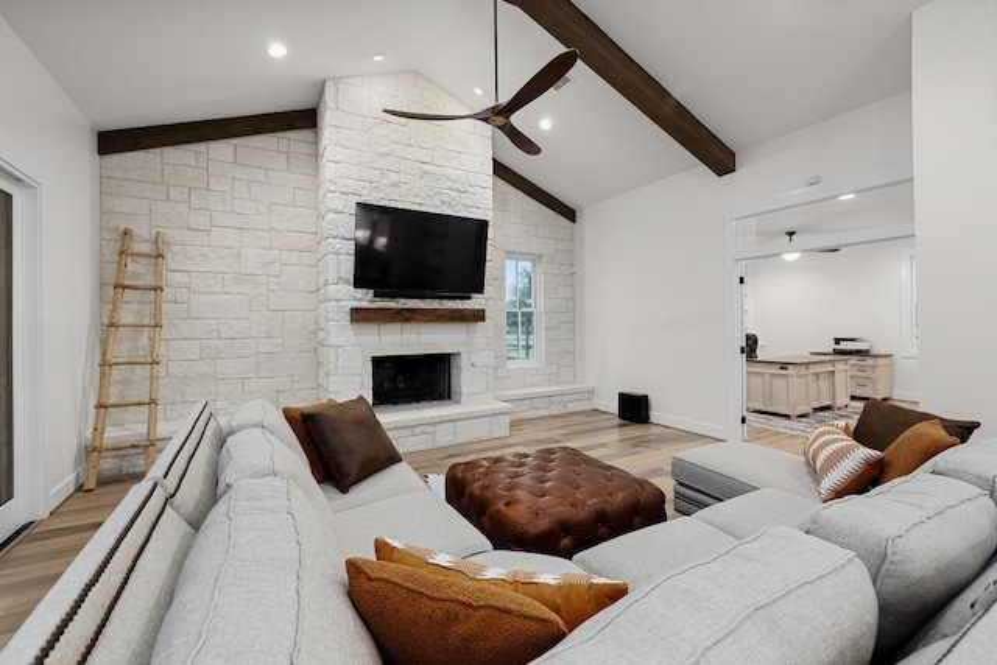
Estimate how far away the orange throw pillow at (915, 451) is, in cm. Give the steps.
Edges: (879, 484), (956, 437)
Real size ≈ 36.1 cm
Size in pixels = √((956 - 879)² + (484 - 437)²) = 90 px
Focal length ≈ 470 px
Distance = focal length × real size / size in pixels = 470 × 36.1 / 90 = 188.5 cm
